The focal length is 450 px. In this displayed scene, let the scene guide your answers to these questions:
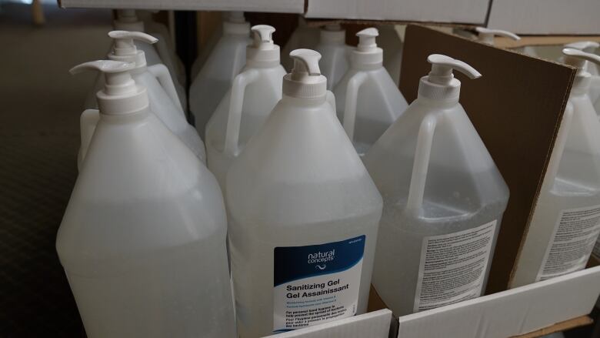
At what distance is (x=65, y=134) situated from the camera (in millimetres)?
2613

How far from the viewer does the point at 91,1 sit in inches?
27.8

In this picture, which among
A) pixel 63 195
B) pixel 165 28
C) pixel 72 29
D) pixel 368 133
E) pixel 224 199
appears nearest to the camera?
pixel 224 199

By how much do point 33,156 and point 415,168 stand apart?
2.28 m

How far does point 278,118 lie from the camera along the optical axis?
1.90 feet

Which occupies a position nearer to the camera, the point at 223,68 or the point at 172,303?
the point at 172,303

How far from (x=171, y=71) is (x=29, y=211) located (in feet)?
3.73

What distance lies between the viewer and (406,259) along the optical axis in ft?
2.33

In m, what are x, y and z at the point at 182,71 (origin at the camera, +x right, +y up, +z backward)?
(-0.33, 0.27, -1.27)

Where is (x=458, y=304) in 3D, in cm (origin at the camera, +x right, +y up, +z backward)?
(23, -20, -66)

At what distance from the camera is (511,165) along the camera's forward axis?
76 centimetres

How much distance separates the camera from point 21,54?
427 cm

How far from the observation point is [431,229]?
2.21ft

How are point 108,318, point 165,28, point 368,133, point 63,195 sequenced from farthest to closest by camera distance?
point 63,195 → point 165,28 → point 368,133 → point 108,318

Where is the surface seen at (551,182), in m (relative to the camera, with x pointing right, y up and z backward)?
(0.42, -0.02, -0.76)

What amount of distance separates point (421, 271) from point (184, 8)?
564mm

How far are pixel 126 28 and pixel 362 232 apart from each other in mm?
691

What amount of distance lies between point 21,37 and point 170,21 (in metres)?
4.13

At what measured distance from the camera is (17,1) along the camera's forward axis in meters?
6.84

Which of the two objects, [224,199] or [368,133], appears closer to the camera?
[224,199]

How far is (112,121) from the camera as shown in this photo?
1.70 ft

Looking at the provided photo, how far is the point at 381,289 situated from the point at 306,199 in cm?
30

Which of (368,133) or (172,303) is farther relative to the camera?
(368,133)
